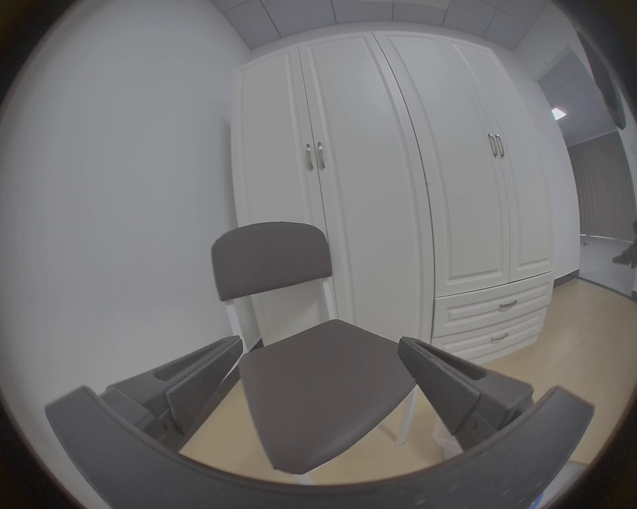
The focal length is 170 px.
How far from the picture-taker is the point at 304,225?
583 millimetres

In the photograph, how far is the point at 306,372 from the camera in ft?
1.147

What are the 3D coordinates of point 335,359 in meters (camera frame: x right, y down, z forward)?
(0.043, 0.259, 0.386)

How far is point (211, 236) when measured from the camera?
823 mm

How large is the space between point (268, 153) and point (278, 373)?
0.785m

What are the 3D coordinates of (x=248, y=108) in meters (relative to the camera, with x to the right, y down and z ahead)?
(-0.334, -0.711, 0.639)

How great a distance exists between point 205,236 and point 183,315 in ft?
1.328

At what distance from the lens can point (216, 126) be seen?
2.783 ft

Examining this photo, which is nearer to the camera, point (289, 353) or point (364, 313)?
point (289, 353)

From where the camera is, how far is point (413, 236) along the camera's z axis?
23.10 inches

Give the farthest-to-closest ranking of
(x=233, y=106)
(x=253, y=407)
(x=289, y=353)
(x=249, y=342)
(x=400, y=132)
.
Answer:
(x=249, y=342), (x=233, y=106), (x=400, y=132), (x=289, y=353), (x=253, y=407)

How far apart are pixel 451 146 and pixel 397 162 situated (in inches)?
9.89

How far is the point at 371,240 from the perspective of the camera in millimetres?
623

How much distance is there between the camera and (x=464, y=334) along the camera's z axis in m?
0.579

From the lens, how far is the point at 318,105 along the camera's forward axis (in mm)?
580

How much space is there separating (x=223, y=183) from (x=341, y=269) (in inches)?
34.82

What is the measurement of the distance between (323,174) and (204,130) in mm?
813

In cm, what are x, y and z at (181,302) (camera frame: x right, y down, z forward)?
(-58.3, 20.2, 60.0)

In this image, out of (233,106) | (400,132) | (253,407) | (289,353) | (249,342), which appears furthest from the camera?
(249,342)

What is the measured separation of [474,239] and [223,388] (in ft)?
4.422

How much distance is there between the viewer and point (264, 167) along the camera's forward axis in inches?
26.26

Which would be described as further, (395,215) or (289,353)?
(395,215)

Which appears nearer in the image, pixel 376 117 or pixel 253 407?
pixel 253 407
